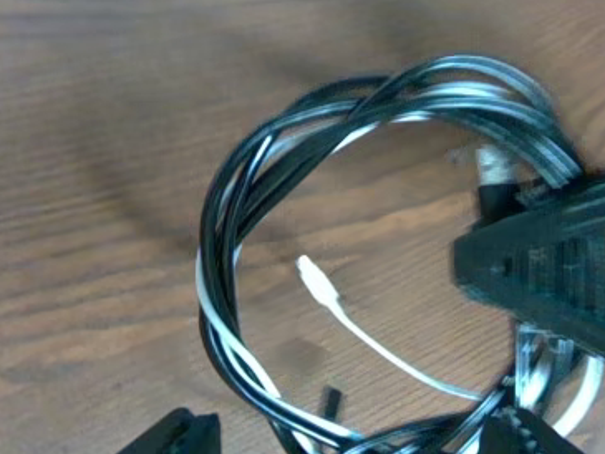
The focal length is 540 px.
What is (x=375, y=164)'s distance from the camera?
1.244 ft

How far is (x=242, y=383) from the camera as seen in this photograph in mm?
179

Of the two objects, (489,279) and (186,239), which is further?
(186,239)

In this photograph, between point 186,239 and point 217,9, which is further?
point 217,9

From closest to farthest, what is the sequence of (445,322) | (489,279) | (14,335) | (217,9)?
(489,279), (14,335), (445,322), (217,9)

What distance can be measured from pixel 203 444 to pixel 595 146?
1.516ft

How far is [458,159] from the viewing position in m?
0.40

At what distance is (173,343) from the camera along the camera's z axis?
1.012 ft

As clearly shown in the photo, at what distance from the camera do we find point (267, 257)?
33.8 cm

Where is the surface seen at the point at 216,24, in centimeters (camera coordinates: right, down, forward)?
(-5.8, -13.9, 38.0)

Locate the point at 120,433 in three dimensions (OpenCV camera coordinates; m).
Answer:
(-0.096, 0.109, 0.288)

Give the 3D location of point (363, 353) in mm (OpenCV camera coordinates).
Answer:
(39, 80, 335)

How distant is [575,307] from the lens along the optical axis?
140 millimetres

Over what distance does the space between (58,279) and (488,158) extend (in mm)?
244

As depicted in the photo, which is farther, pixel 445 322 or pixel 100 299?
pixel 445 322

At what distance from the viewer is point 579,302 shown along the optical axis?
14.1cm

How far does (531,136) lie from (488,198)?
0.91 inches

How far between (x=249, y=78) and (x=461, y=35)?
0.616ft

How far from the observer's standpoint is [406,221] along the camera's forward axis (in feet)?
1.22

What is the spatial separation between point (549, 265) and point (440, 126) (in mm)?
275

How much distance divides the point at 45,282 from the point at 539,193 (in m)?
0.26

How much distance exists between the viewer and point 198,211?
336mm

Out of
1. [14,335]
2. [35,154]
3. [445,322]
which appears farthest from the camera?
[445,322]
